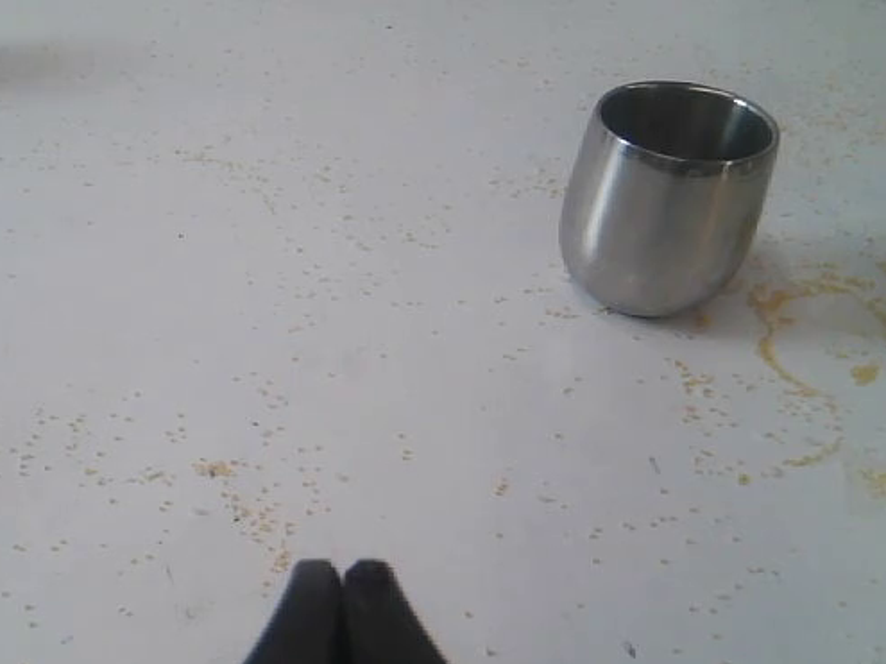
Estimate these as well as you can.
1. the small steel cup at pixel 668,199, width
Measure in inches. Format: JSON
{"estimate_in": 2.8}
2. distance from camera to the small steel cup at pixel 668,199? Measure in inches. Format: JSON
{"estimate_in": 12.8}
